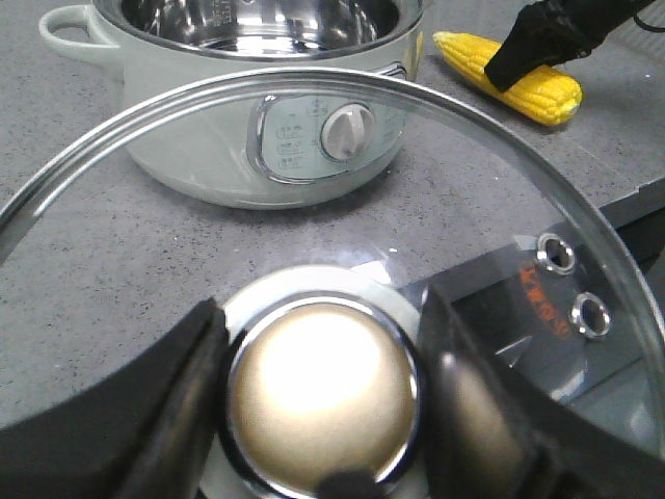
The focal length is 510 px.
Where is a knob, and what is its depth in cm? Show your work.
Location: (347, 132)
Edges: (327, 152), (369, 110)
Span in pixels = sqrt((369 - 327)^2 + (152 - 110)^2) = 59 px
Real span ≈ 3.8 cm
Distance from the camera = focal length * real span / span in pixels = 510 * 3.8 / 59 = 32.8 cm
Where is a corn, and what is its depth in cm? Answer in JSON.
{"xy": [548, 96], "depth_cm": 48.9}
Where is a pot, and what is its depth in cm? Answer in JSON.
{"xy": [301, 151], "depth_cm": 33.4}
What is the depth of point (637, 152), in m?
0.497
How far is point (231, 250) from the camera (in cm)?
37.0
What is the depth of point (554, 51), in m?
0.480
